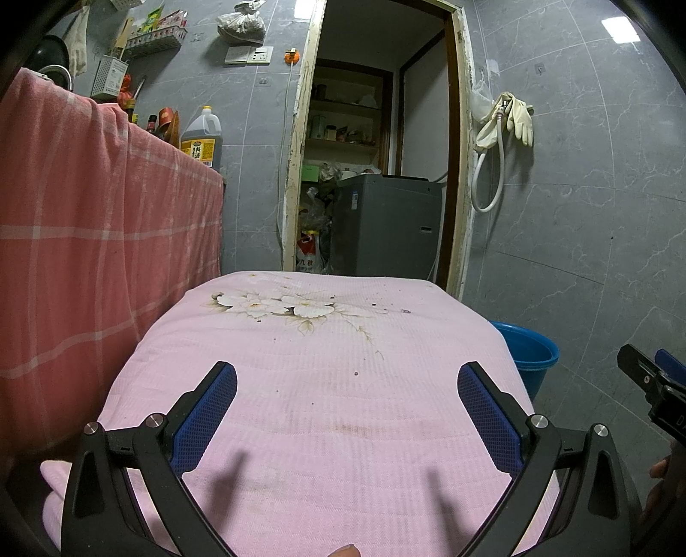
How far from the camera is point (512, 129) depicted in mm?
694

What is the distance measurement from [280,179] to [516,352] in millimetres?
874

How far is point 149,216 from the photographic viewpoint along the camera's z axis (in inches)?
10.90

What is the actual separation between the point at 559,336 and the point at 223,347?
0.944 m

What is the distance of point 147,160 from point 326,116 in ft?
6.988

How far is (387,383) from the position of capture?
0.197 meters

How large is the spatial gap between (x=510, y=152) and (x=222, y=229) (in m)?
1.153

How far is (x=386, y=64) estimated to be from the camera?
1.703m

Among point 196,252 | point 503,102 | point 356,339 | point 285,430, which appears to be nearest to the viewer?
point 285,430

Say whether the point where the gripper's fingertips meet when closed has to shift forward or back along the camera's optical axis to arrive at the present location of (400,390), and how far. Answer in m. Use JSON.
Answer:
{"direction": "forward", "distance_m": 0.058}

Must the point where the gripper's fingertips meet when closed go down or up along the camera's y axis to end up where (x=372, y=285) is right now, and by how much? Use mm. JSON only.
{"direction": "up", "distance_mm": 39}

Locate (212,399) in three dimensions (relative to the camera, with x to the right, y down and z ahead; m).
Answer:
(-0.049, 0.041, 0.081)

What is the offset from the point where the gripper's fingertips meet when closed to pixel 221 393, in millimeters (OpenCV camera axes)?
(-48, 6, -42)

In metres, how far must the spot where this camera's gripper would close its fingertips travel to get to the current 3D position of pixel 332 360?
0.098

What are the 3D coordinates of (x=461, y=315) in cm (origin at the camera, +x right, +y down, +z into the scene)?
(16.5, 3.8, 34.5)

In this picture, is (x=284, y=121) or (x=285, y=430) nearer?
(x=285, y=430)

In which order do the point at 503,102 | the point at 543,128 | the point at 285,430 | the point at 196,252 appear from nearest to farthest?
1. the point at 285,430
2. the point at 196,252
3. the point at 543,128
4. the point at 503,102

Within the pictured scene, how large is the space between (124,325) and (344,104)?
2.316 m

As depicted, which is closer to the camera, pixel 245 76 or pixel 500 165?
pixel 245 76

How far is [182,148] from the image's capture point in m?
0.609

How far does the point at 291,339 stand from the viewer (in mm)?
252

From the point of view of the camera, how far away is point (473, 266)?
1062mm

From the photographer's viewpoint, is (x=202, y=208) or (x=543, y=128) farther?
(x=543, y=128)

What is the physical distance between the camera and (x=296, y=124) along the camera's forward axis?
0.760 meters

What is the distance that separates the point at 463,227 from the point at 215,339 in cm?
105.8

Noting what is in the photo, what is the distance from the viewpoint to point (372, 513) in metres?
0.093

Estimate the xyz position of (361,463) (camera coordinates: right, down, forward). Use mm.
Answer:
(9, 99, 124)
